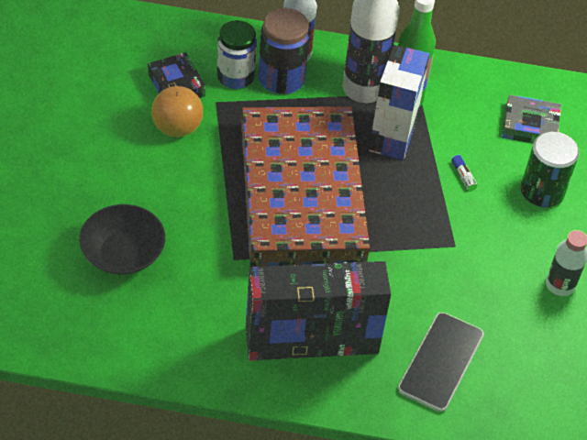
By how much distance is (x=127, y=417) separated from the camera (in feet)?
9.856

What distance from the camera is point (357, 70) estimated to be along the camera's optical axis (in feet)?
7.503

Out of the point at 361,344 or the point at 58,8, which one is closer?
the point at 361,344

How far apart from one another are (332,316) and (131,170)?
18.67 inches

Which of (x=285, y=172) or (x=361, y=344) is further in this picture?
(x=285, y=172)

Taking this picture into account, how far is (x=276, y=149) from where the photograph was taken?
2201mm

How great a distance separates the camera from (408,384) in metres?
1.997

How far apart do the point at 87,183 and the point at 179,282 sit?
0.244 m

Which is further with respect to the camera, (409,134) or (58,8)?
(58,8)

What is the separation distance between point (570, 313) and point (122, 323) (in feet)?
2.239

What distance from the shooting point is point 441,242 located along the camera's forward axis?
2.169m

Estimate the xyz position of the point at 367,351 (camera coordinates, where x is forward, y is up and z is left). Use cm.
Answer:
(202.6, -19.4, -10.9)

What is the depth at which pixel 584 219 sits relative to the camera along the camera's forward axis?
2217 mm

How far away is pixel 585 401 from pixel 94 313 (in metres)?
0.738

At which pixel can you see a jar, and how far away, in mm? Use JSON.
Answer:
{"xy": [283, 50], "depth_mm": 2254}

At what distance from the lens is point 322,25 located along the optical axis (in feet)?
12.432

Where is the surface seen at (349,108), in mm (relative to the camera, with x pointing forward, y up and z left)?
(2265, 184, -93)

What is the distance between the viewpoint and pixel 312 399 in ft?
6.500

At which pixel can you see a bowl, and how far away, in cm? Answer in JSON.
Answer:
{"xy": [122, 238], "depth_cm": 213.1}
